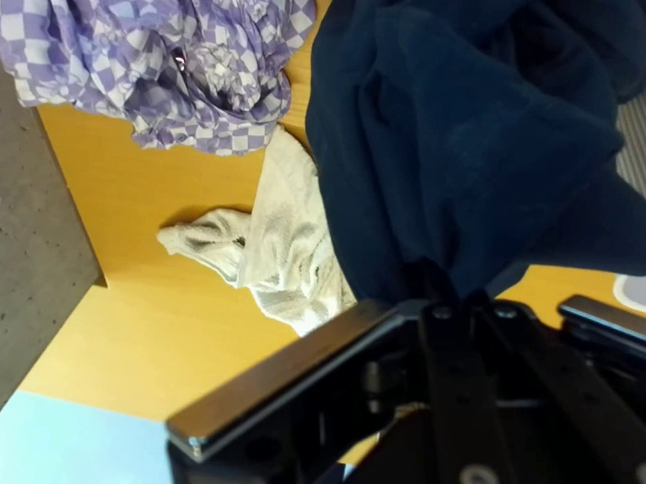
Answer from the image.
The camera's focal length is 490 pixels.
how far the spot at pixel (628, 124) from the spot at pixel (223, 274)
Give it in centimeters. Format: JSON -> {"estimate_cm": 45.8}
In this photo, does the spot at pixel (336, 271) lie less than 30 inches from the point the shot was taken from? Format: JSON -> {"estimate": true}
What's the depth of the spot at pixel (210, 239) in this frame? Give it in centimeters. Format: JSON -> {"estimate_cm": 59.4}
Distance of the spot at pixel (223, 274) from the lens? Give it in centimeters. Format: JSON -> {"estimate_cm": 61.8}
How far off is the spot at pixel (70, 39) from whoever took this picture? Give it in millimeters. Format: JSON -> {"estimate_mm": 335}
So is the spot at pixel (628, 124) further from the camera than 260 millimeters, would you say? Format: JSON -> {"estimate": true}
